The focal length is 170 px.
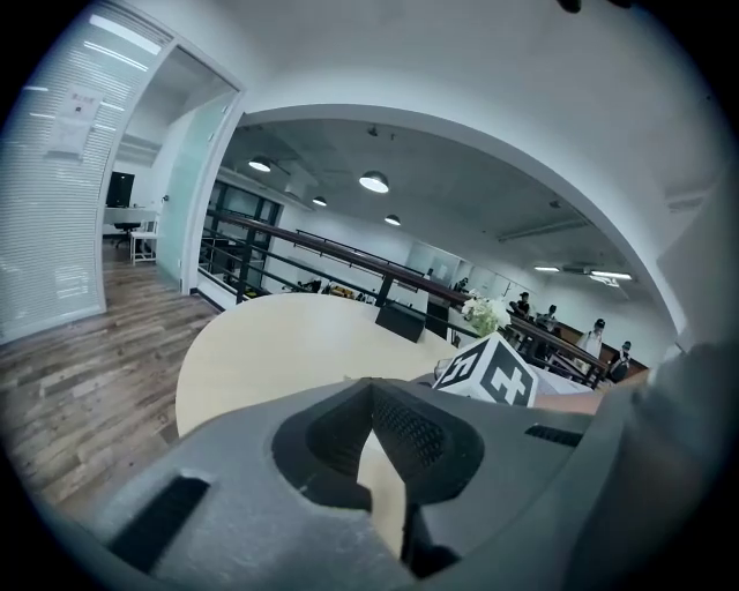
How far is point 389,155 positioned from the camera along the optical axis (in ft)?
10.08

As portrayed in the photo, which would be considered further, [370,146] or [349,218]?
[349,218]

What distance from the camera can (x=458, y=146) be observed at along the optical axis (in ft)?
7.20

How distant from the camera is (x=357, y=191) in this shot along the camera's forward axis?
205.10 inches

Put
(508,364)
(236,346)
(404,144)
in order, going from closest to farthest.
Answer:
(508,364) → (236,346) → (404,144)

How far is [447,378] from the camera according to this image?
13.6 cm

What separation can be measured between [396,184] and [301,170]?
2.45m

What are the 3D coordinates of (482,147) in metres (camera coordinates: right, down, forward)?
(0.800, -1.034, 0.884)

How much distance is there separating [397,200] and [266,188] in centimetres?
380.2

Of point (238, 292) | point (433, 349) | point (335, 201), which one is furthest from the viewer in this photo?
point (335, 201)

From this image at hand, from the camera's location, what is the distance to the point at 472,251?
5.13 metres

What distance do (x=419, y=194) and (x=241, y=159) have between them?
455.9 centimetres

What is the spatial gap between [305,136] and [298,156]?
0.97 metres

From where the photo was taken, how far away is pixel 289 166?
131.93 inches

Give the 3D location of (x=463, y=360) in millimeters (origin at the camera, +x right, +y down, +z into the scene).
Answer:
(85, 61, 140)

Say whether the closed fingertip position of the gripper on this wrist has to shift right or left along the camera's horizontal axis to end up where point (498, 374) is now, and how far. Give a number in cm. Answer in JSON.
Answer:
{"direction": "right", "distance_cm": 8.8}

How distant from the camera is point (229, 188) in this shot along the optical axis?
3.48 m

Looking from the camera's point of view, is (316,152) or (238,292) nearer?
(238,292)

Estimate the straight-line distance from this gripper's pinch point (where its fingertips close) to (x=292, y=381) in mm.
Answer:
289

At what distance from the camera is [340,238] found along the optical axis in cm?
587.5

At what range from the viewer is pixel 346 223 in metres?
5.64

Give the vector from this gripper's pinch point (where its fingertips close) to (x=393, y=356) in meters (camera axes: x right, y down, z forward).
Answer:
(0.071, 0.153, 0.435)

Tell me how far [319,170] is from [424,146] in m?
3.25

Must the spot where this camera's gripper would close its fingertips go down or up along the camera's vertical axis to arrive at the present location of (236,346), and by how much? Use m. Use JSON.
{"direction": "down", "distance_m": 0.068}

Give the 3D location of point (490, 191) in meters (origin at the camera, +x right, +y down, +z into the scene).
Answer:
(2.623, -2.212, 3.005)

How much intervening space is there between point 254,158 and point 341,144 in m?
1.80

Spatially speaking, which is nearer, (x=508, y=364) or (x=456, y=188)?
(x=508, y=364)
